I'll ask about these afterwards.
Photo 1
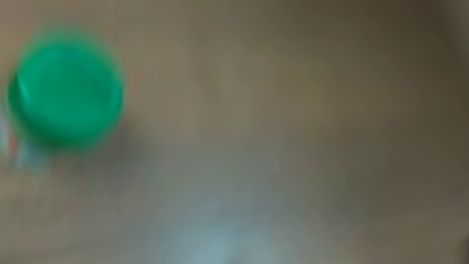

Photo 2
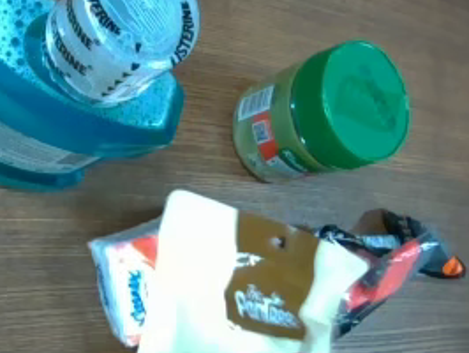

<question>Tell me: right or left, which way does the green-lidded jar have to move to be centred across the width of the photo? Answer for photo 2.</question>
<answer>left</answer>
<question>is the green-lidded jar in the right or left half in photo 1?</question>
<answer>left</answer>
